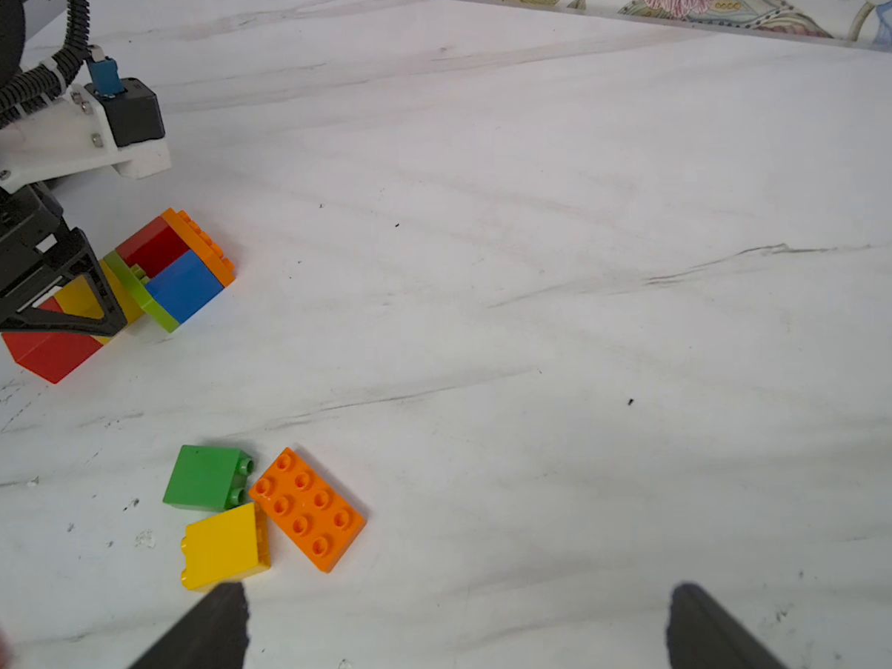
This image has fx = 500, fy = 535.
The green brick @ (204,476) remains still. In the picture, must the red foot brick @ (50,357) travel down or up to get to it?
down

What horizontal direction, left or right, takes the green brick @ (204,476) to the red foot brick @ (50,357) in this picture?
left

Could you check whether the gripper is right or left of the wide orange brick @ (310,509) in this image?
right

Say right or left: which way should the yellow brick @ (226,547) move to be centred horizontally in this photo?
right

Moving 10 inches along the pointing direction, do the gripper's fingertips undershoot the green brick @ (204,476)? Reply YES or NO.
NO

